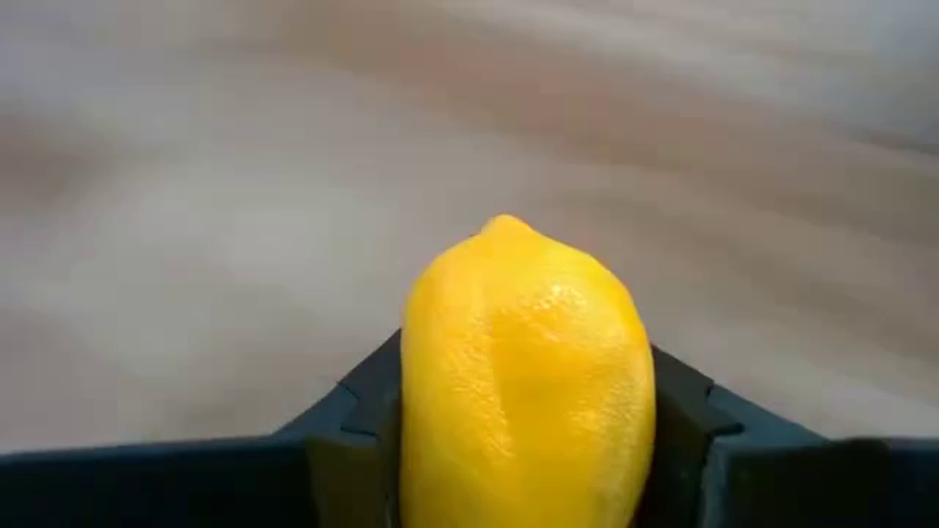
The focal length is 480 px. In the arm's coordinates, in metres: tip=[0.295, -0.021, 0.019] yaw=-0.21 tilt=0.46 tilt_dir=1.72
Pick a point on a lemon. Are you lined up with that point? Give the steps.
Lemon: at (530, 373)
Going straight down, the gripper lands at: (524, 345)
Error right in the picture ≈ 0.003 m
Error up in the picture ≈ -0.001 m
Picture right, in the arm's axes = (cos(yaw), sin(yaw)) = (cos(-0.21), sin(-0.21)) = (0.978, -0.208)
Picture up, in the arm's axes = (-sin(yaw), cos(yaw)) = (0.208, 0.978)
Move = error right * picture right + error up * picture up = 0.003 * (0.978, -0.208) + (-0.001) * (0.208, 0.978) = (0.003, -0.002) m
Goal = tip + move = (0.295, -0.021) + (0.003, -0.002) = (0.298, -0.023) m
Distance to move = sqrt(0.003^2 + (-0.002)^2) = 0.004 m
Lined up (within 0.02 m)? 0.004 < 0.02, so yes
